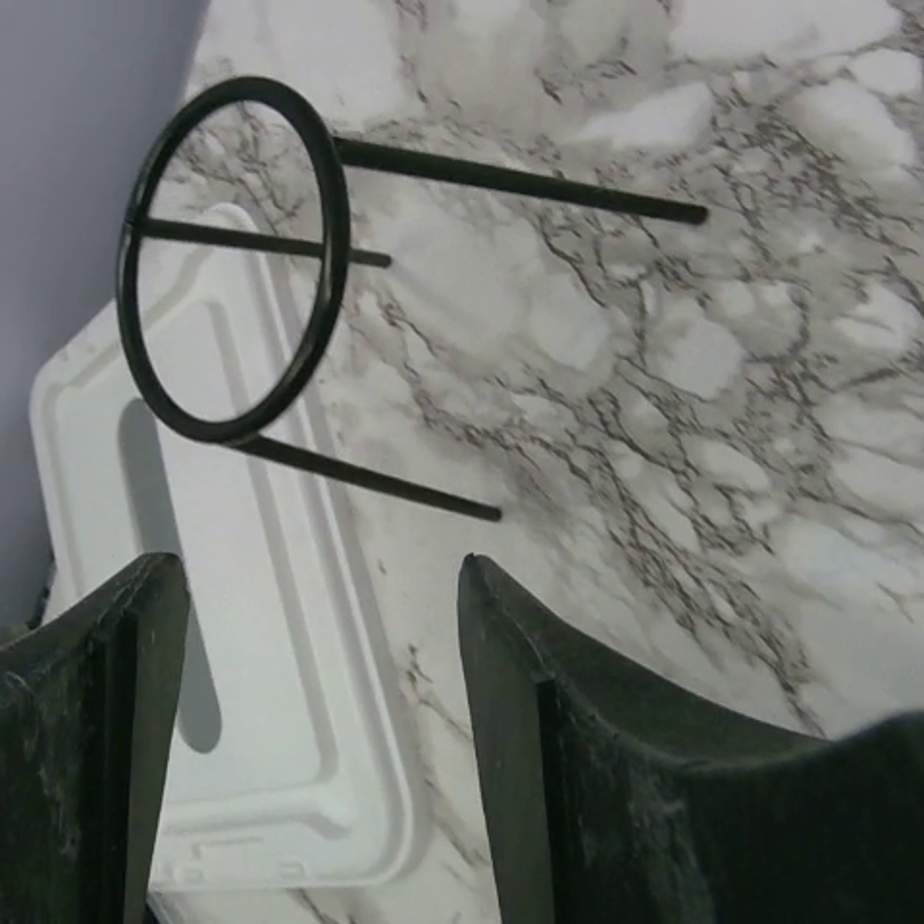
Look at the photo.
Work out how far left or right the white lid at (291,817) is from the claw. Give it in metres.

left: 0.018 m

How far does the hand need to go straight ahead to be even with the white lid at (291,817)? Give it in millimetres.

28 mm

